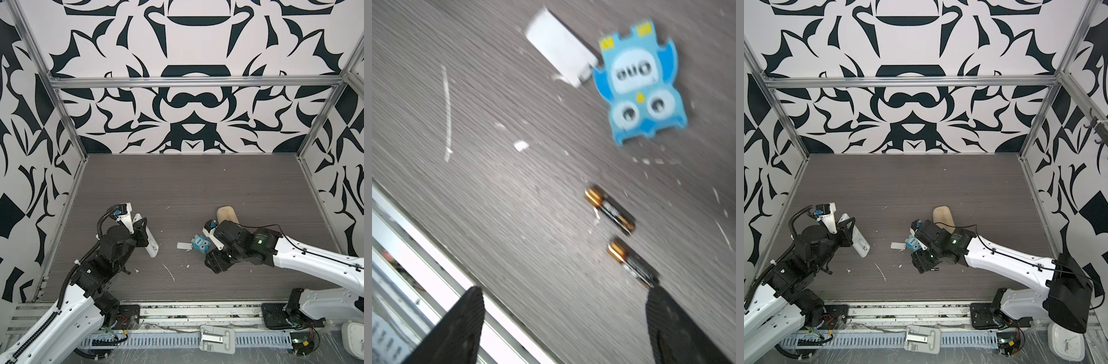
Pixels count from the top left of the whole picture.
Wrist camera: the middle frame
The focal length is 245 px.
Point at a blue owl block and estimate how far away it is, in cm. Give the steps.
Pixel: (639, 88)
Edge pixels: (626, 36), (655, 134)
Apparent span = sqrt((655 - 626)^2 + (134 - 36)^2) = 102 px
Actual span: about 6.4 cm
Distance = focal length * actual span / apparent span = 245 * 6.4 / 102 = 15.4 cm
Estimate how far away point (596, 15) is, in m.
0.184
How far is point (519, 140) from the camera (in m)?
0.203
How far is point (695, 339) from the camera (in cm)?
6.5
